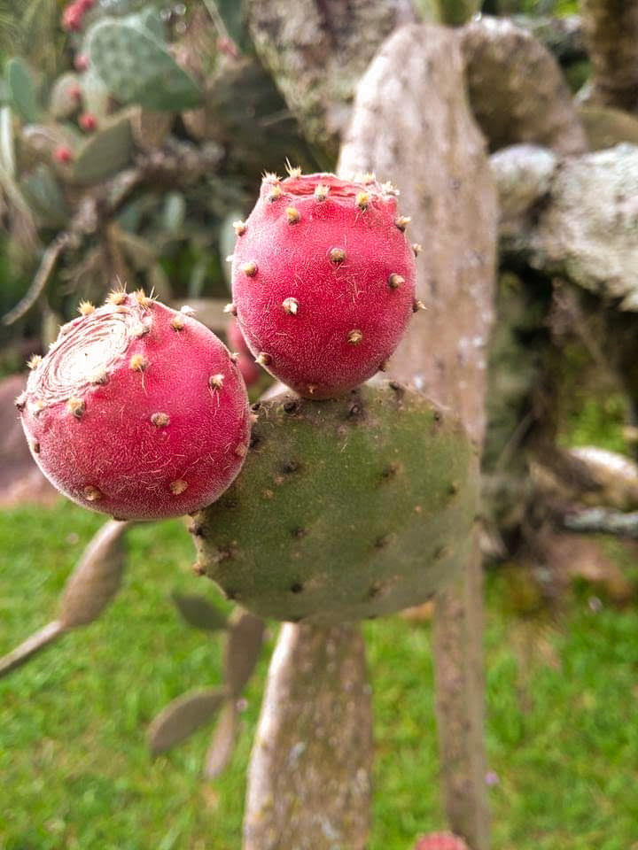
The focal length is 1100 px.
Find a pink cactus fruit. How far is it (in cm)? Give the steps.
Location: (136, 410)
Edge pixels: (50, 351), (236, 475)
Size in pixels = sqrt((236 - 50)**2 + (475 - 351)**2) = 224 px
Physical size ~ 5.0 cm
Depth = focal length * physical size / size in pixels = 1100 * 5.0 / 224 = 24.6 cm
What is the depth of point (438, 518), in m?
0.34
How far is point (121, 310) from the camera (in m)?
0.25
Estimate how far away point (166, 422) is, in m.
0.24
